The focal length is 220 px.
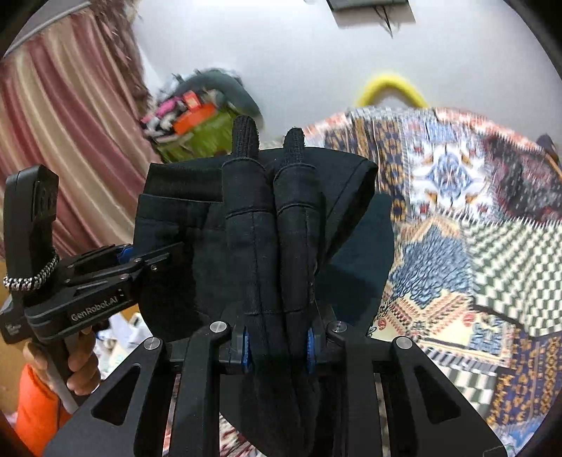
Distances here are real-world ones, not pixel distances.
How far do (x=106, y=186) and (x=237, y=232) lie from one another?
153.1 centimetres

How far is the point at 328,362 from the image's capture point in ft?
0.211

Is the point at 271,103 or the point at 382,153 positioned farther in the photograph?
the point at 271,103

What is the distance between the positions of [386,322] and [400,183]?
26.0cm

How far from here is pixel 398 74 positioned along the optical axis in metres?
0.750

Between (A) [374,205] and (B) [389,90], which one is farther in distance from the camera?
(B) [389,90]

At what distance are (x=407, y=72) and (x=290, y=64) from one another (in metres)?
0.659

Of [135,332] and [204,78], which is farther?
[204,78]

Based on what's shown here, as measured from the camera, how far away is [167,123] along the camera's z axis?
1120 millimetres

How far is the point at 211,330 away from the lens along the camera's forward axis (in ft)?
0.249

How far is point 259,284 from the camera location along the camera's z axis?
0.077m

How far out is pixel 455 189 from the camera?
10.74 inches

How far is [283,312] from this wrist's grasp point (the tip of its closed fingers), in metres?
0.052

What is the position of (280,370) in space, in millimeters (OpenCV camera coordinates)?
(2, 55, 75)

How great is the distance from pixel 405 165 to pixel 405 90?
89.9 cm

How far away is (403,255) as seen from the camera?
24.0 cm

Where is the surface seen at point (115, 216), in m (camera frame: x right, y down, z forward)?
(-1.060, -0.117, 1.165)

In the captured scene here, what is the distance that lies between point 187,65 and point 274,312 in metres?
1.822

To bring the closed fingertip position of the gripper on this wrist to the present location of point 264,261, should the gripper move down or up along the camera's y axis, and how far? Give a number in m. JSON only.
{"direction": "up", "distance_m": 0.027}

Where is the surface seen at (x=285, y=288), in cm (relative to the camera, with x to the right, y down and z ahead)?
(0.4, 2.0, 7.8)

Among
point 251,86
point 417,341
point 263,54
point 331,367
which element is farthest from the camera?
point 251,86

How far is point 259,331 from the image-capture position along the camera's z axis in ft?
0.249

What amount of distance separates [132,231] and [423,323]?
1571mm

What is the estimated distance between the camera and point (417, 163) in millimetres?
323

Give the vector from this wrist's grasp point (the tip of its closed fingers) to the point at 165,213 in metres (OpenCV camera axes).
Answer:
(-0.101, -0.055, 0.054)

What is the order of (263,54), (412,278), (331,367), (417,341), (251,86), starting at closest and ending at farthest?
1. (331,367)
2. (417,341)
3. (412,278)
4. (263,54)
5. (251,86)

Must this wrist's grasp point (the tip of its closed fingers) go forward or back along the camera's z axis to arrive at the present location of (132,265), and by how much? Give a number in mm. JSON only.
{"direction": "forward", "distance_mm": 29}
